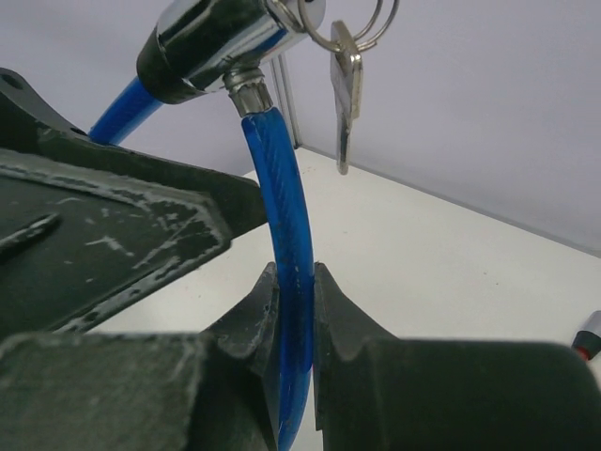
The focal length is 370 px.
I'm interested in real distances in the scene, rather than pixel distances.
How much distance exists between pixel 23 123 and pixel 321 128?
79.6 cm

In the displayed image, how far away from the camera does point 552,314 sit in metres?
0.43

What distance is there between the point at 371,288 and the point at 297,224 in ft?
1.38

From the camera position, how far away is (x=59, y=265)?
8.0 centimetres

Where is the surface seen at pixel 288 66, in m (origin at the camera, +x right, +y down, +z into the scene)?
(-0.032, -0.387, 0.872)

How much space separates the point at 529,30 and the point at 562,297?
33.4 cm

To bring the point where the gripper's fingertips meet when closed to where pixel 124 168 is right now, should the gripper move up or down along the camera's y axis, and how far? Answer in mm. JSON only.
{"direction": "up", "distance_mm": 38}

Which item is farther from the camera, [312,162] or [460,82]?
[312,162]

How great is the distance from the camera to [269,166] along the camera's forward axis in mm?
103

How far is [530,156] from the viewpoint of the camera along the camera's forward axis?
0.52 metres

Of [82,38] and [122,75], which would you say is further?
[122,75]

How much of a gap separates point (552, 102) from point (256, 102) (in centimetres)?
51.7

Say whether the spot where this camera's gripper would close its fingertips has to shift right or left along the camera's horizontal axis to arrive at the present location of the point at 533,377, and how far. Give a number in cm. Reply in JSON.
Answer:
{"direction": "right", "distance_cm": 2.2}

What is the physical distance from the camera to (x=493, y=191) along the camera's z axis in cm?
59.6

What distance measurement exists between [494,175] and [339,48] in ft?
1.90

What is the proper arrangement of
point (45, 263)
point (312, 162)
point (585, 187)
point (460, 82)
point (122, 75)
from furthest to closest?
point (312, 162) → point (122, 75) → point (460, 82) → point (585, 187) → point (45, 263)

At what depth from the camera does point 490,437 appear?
2.9 centimetres

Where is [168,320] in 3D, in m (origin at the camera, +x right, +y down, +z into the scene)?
(-0.192, 0.134, 0.525)

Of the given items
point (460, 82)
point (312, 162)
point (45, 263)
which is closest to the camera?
point (45, 263)

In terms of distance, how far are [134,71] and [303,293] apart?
0.76 m

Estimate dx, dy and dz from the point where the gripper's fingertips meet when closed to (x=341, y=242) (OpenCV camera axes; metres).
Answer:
(0.066, 0.006, 0.451)

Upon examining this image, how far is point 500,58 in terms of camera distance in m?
0.49

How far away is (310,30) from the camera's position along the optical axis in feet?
0.29

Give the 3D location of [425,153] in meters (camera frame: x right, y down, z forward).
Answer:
(0.228, -0.137, 0.670)

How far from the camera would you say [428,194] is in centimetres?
67.0

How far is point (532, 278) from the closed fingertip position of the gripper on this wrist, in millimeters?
447

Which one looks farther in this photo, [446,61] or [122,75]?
[122,75]
